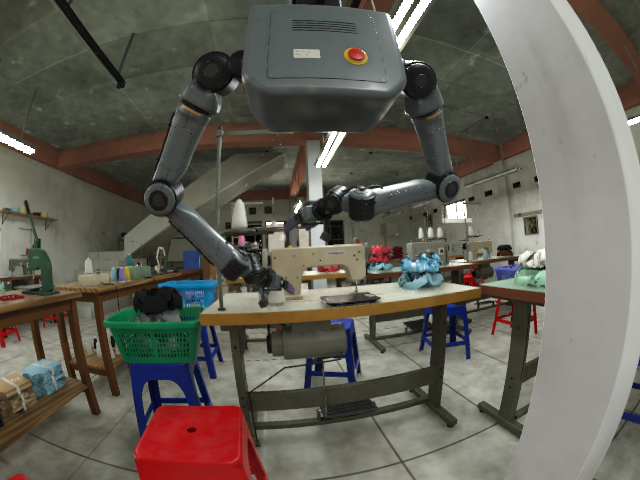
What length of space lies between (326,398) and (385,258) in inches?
61.65

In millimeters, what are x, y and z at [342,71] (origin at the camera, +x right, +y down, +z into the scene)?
(42, -311, 432)

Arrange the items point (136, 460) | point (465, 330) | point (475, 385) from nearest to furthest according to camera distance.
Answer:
point (136, 460) → point (475, 385) → point (465, 330)

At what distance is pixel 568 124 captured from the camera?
1.230 feet

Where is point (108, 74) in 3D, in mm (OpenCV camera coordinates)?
(-2308, -1806, 1909)

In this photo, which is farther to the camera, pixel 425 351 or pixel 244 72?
pixel 425 351

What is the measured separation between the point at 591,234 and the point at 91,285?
238.1cm

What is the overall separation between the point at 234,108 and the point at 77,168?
3.751 meters

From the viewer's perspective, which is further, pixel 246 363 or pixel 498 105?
pixel 498 105

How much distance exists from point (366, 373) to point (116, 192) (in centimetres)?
689.0

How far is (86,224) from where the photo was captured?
4.278 metres

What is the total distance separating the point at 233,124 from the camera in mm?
3705

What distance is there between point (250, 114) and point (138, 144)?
1911mm

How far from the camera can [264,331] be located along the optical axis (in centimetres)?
319.9

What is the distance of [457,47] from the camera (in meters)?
2.029

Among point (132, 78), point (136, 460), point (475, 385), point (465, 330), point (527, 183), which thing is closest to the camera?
point (136, 460)

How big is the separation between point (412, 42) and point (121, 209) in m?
7.346

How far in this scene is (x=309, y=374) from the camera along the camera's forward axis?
5.409 ft

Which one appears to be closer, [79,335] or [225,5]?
[79,335]

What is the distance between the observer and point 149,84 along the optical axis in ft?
7.651

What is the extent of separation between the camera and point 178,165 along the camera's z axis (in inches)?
22.93

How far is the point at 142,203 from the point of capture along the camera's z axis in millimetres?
6932

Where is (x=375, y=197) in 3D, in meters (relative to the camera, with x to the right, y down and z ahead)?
(0.149, -0.114, 0.710)
